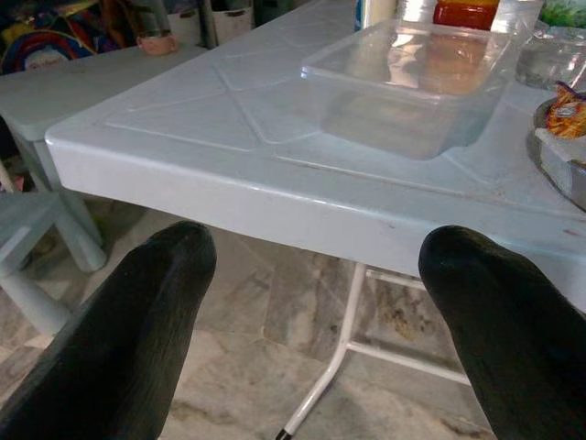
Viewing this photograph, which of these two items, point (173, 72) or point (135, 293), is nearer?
point (135, 293)

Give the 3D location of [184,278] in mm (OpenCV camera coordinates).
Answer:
(-24, 12, 81)

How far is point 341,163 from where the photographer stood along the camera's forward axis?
235mm

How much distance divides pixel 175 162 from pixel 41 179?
1271 mm

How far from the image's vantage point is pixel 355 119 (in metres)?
0.24

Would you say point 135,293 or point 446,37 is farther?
point 446,37

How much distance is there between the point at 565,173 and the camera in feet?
0.67

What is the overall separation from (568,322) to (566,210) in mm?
171

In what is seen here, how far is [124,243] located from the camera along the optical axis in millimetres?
1181

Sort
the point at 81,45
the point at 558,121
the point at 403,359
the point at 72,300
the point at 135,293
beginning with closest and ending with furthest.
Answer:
the point at 135,293 → the point at 558,121 → the point at 403,359 → the point at 72,300 → the point at 81,45

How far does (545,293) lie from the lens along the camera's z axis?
66 millimetres

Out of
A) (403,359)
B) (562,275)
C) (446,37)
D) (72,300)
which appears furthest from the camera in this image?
(72,300)

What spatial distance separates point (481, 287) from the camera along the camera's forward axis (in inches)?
2.96

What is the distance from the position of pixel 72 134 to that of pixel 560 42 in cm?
40.0

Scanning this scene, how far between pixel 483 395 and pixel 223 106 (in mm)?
281

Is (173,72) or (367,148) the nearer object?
(367,148)

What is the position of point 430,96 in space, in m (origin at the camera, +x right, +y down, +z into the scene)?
(0.073, -0.068, 0.203)

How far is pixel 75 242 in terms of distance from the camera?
1014 millimetres

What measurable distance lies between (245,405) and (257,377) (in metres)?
0.07

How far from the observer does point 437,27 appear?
1.092 ft

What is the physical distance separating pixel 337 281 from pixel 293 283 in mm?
122

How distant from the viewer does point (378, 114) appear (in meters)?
0.23

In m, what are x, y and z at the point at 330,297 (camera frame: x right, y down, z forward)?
(0.090, 0.205, 0.998)
